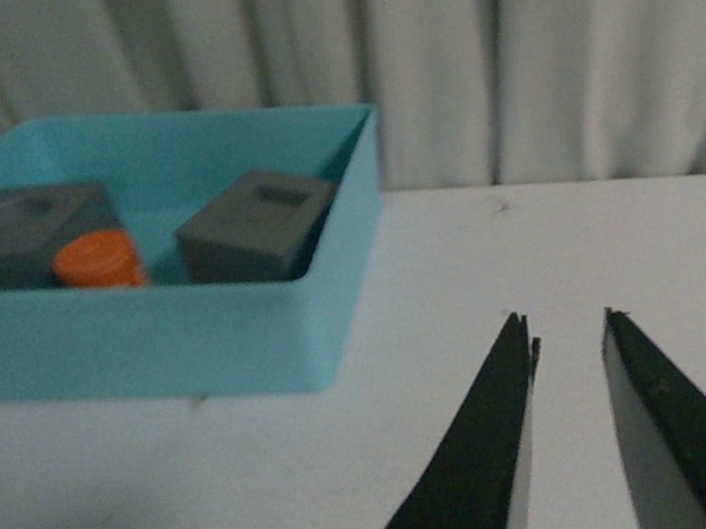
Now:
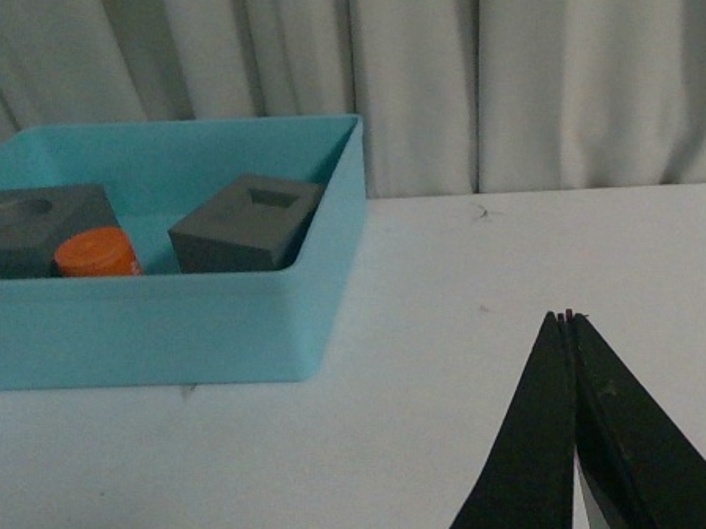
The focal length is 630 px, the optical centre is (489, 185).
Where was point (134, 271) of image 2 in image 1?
[138, 277]
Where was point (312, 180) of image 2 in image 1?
[325, 175]
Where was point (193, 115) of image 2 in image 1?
[198, 104]
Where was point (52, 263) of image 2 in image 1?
[51, 271]
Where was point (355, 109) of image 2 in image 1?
[368, 98]
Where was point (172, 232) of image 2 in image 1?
[177, 235]
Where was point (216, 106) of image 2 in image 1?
[222, 97]
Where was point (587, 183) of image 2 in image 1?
[611, 173]
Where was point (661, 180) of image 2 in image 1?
[689, 170]
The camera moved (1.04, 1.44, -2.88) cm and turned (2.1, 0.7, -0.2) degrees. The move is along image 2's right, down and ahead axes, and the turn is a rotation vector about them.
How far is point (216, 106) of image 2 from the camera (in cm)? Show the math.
In image 1: (222, 97)
Lens distortion: small
With the camera's turn undone = (222, 97) rotated by (-2.1, -0.7, 0.2) degrees = (214, 119)
Disparity in y = 119 - 106 = 13 px
Pixels from centre = 119 - 185 = -66 px
Depth = (focal length * move down - pixels from centre * move ahead) / disparity = (630 * 1.44 - (-66) * (-2.88)) / 13 = (907.2 - 190.08) / 13 = 717.12 / 13 = 55.2 cm
